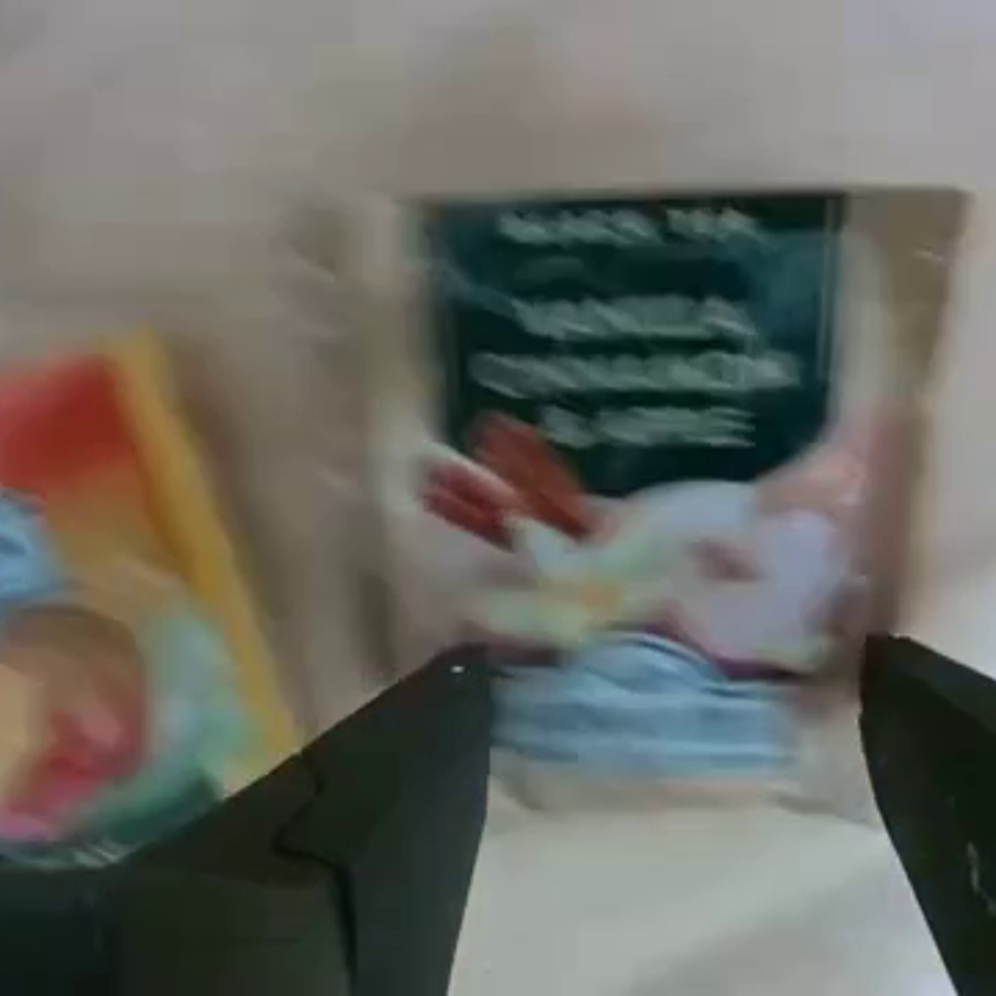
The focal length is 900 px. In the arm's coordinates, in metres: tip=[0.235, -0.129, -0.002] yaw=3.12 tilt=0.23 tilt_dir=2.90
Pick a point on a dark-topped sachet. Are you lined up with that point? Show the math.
Dark-topped sachet: pixel (648, 499)
Spot straight below the gripper: (668, 662)
Error right in the picture ≈ -0.004 m
Error up in the picture ≈ 0.023 m
Picture right, in the arm's axes = (cos(yaw), sin(yaw)) = (cos(3.12), sin(3.12)) = (-1.000, 0.022)
Picture up, in the arm's axes = (-sin(yaw), cos(yaw)) = (-0.022, -1.000)
Move = error right × picture right + error up × picture up = -0.004 × (-1.000, 0.022) + 0.023 × (-0.022, -1.000) = (0.003, -0.023) m
Goal = tip + move = (0.235, -0.129) + (0.003, -0.023) = (0.238, -0.152) m
Distance to move = √(0.003² + (-0.023)²) = 0.023 m
Lined up (within 0.02 m)? 0.023 ≥ 0.02, so no
